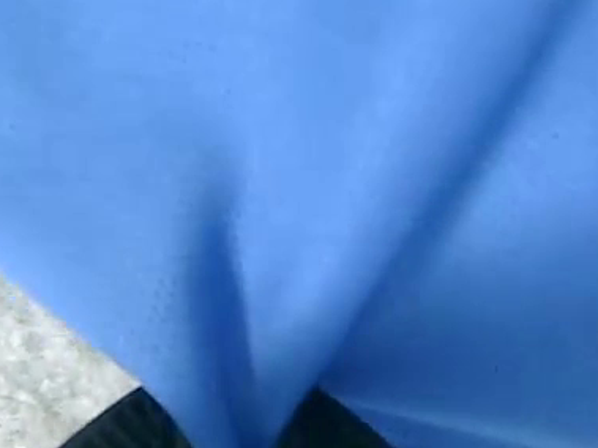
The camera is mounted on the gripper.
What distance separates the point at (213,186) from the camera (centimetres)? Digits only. 10.5
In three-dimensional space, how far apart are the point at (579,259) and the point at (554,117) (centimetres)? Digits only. 2.2
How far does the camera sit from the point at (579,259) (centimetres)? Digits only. 10.4
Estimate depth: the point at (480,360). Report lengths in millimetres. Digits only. 113
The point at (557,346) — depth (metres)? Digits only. 0.111
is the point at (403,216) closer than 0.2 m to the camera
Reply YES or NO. YES
